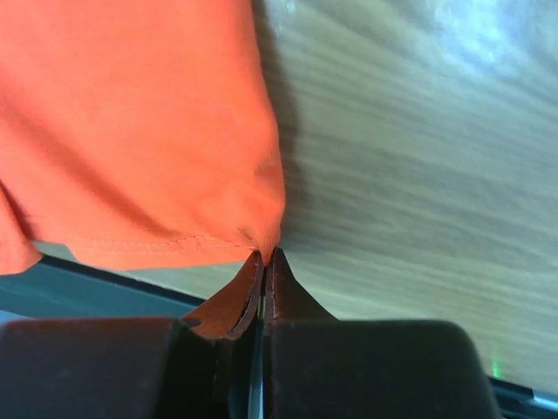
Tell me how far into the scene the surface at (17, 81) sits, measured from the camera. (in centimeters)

Around 10.3 cm

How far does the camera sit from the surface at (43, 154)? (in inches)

Around 4.8 in

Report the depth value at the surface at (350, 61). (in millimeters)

Around 84 mm

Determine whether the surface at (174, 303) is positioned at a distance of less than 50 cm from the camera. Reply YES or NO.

YES

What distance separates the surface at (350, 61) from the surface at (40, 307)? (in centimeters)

Around 27.6 cm

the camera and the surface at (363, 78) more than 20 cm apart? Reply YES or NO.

NO

